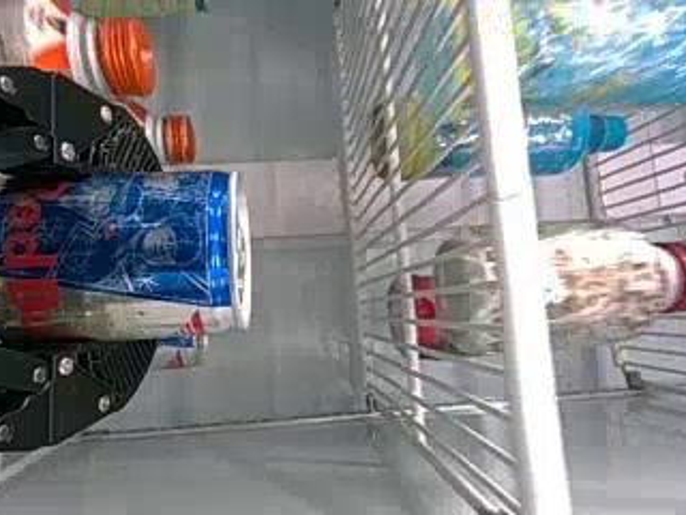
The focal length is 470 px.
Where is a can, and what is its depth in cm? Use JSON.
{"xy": [103, 256], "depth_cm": 13.9}
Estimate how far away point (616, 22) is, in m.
0.230
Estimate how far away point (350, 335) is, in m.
0.493
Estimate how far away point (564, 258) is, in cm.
21.5
